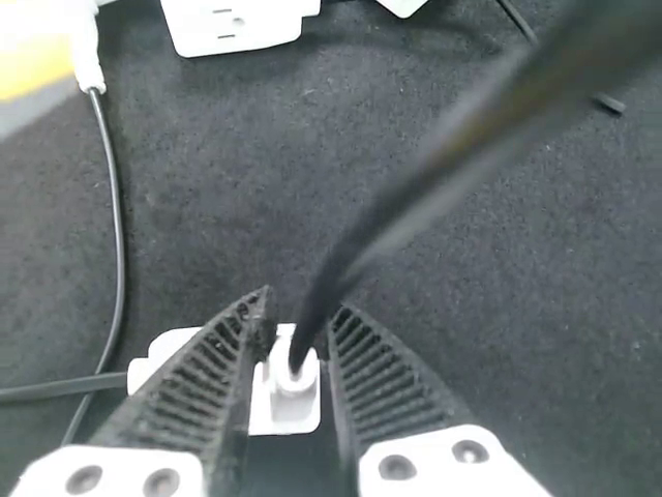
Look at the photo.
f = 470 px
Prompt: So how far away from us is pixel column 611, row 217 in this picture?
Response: ~17.5 cm

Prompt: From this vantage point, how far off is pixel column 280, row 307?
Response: ~15.9 cm

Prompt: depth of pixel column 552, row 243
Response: ~17.1 cm

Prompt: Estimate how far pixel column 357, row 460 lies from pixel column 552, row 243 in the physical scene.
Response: ~12.9 cm

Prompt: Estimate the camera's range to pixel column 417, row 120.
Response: ~18.1 cm

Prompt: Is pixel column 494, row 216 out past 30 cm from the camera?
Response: no

